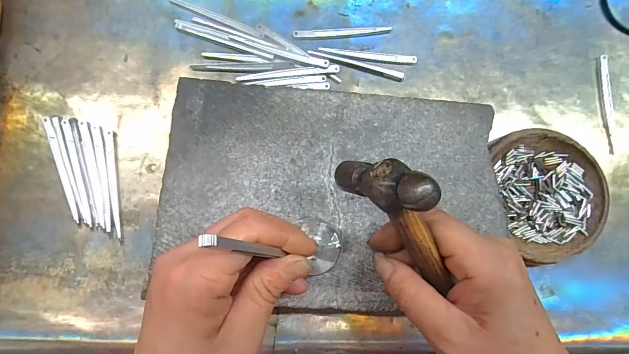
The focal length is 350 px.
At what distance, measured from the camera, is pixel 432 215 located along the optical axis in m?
0.199

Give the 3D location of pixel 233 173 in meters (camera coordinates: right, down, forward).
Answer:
(-0.056, -0.003, 0.244)

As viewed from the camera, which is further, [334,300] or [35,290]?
[35,290]

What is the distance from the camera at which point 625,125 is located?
324 mm

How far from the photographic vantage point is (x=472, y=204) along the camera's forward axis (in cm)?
25.4

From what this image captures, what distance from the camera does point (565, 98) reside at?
0.327 meters

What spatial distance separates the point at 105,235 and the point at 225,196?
123 millimetres

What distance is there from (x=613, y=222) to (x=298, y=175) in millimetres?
289

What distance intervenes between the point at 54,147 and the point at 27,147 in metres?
0.022

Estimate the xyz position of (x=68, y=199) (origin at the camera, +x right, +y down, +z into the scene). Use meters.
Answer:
(-0.200, 0.018, 0.287)

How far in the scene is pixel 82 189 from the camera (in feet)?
0.947

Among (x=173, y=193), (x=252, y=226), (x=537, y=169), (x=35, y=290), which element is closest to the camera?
(x=252, y=226)

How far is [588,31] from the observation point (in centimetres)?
33.6

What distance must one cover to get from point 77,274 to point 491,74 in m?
0.396

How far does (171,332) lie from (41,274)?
20.0 cm

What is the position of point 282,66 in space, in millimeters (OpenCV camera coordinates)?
(-28, -97, 308)

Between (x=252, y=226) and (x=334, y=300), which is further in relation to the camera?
(x=334, y=300)

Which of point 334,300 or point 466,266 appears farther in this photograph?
point 334,300

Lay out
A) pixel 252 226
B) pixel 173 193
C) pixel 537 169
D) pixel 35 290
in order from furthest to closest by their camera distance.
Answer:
pixel 537 169
pixel 35 290
pixel 173 193
pixel 252 226

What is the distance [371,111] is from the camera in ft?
0.840

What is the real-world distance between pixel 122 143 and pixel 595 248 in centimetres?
41.8

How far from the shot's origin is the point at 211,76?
0.309 meters

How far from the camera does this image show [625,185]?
0.318 metres
